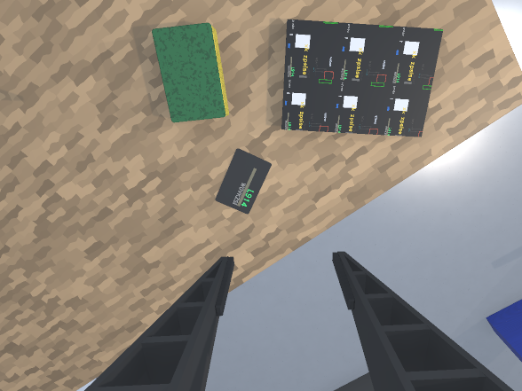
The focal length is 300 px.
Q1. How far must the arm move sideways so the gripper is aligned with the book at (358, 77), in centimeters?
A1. My estimate is 9.9 centimeters to the right.

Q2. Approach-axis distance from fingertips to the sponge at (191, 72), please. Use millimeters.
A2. 274 millimeters more.

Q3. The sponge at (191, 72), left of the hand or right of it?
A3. Looks like left.

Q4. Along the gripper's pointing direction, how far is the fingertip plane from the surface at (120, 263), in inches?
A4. Around 12.0 inches forward.

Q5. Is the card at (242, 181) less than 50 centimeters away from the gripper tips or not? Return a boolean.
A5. True

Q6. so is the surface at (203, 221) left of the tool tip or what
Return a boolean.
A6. True

